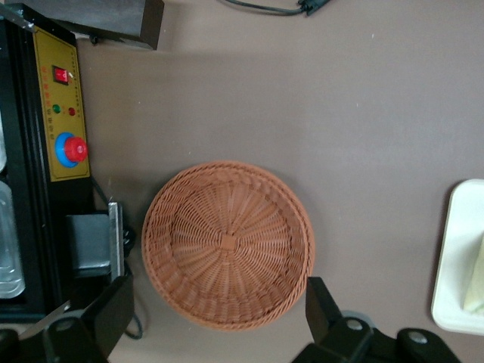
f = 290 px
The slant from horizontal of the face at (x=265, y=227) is 2°.
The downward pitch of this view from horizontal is 81°.
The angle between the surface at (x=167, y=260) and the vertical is 33°.
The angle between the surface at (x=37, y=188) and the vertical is 57°.
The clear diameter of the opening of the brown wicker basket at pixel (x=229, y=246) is 273 mm.
